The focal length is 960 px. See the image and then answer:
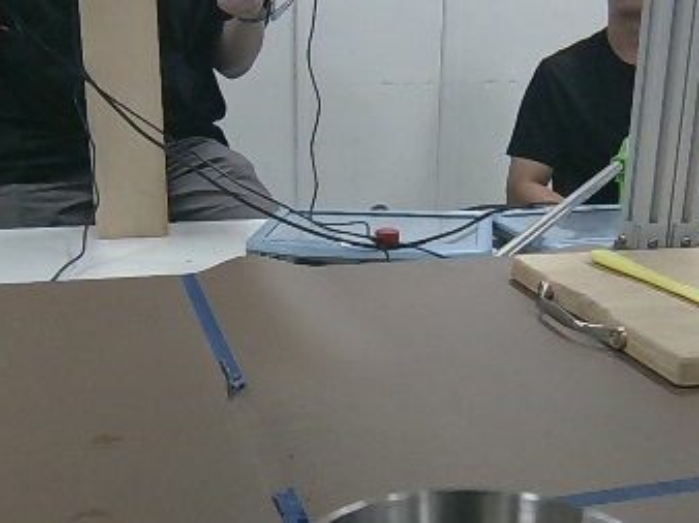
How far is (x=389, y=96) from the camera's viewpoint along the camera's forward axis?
273.4 cm

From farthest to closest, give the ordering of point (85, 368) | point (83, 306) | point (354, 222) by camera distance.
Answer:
point (354, 222) > point (83, 306) > point (85, 368)

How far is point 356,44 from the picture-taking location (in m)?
2.675

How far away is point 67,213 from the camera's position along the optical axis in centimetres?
157.2

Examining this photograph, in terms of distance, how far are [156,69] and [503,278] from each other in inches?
27.75

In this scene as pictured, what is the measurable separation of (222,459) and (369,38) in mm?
2363

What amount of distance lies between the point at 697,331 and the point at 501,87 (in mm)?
2347

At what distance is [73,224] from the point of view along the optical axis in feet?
5.141

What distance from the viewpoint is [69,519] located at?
37.5cm

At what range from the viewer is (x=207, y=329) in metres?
0.606

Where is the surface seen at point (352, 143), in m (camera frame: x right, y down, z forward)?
(0.010, -0.329, 2.734)

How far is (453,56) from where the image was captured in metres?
2.760

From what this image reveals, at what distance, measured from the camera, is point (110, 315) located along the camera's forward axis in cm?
63.3

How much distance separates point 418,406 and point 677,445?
5.05 inches

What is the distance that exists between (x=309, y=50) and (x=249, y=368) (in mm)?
2195

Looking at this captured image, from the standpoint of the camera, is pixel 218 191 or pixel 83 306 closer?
pixel 83 306

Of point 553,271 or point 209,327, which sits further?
point 553,271

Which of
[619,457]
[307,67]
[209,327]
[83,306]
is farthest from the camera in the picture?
[307,67]

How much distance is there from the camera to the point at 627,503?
15.26 inches

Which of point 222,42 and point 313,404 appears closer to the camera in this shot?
point 313,404

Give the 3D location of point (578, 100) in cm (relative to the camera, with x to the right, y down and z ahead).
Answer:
(47.6, -33.5, 201.3)

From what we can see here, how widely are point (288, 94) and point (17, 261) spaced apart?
5.093 ft

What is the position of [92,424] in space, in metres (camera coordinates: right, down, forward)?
(-0.124, 0.079, 0.464)
